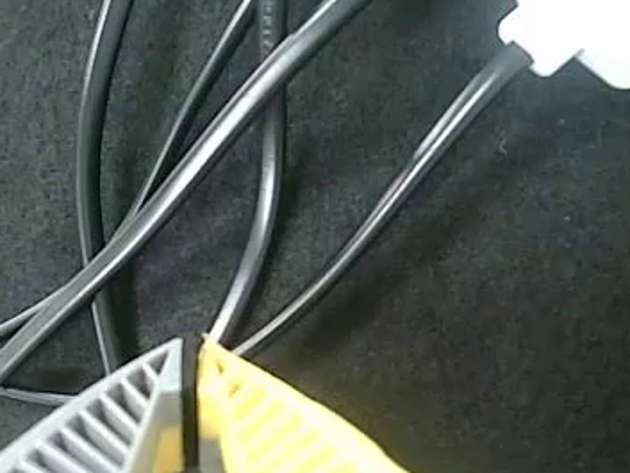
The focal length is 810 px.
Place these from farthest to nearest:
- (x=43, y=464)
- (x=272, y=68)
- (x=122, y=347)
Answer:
(x=122, y=347) > (x=272, y=68) > (x=43, y=464)

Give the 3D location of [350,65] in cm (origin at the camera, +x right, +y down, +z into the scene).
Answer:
(0.7, -3.2, 15.2)

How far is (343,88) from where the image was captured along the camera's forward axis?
5.98 inches

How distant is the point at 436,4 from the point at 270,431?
0.281 feet

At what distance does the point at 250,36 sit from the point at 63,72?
0.04 meters

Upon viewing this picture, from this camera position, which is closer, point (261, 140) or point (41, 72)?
point (261, 140)

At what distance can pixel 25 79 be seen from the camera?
0.17m

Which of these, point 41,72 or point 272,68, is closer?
point 272,68

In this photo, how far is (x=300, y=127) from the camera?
6.00 inches

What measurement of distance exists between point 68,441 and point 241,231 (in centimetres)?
6.1

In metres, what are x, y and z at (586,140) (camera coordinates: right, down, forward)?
(0.045, -0.016, 0.142)

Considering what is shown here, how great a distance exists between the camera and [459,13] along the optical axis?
15.0 cm

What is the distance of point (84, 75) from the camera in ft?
0.54

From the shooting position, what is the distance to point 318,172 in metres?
0.15

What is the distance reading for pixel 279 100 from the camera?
0.456 feet

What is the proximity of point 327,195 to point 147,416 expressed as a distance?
5.9cm

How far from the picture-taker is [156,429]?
107mm

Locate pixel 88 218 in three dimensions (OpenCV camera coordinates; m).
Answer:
(-0.044, -0.003, 0.155)

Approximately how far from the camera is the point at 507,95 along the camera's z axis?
0.478ft

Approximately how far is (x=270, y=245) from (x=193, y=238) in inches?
0.61

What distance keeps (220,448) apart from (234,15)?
0.09 m

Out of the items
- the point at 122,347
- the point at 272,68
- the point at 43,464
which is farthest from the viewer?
the point at 122,347

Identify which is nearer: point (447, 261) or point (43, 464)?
point (43, 464)
